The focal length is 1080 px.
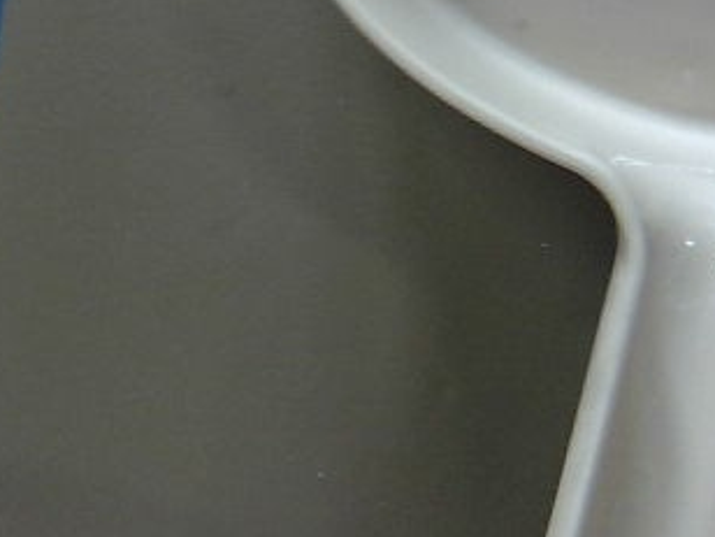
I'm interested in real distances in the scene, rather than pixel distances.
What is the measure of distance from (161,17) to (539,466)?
0.474 feet

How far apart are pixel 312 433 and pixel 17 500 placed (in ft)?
0.272

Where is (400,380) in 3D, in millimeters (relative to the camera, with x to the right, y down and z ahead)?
(10, 28, 273)

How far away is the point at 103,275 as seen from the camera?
27.5cm

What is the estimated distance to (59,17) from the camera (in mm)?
264

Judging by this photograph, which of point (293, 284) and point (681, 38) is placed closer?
point (681, 38)

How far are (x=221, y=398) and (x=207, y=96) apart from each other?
7.7 cm

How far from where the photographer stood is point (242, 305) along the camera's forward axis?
27.3 centimetres

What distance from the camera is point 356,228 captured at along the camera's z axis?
0.268m

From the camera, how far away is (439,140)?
0.859 feet

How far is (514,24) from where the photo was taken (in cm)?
25.3

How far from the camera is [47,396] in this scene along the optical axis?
282mm

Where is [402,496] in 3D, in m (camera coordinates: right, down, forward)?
(0.011, 0.057, 0.278)

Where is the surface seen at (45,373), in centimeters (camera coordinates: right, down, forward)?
(-8.2, 2.8, 28.1)

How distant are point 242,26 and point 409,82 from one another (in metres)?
0.043

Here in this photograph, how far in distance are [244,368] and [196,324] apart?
0.055 ft

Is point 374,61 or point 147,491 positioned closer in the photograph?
point 374,61

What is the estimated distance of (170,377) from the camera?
27.8 cm

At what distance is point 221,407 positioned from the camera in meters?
0.279

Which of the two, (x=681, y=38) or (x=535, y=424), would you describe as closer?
(x=681, y=38)

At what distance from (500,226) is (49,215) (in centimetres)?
11.4
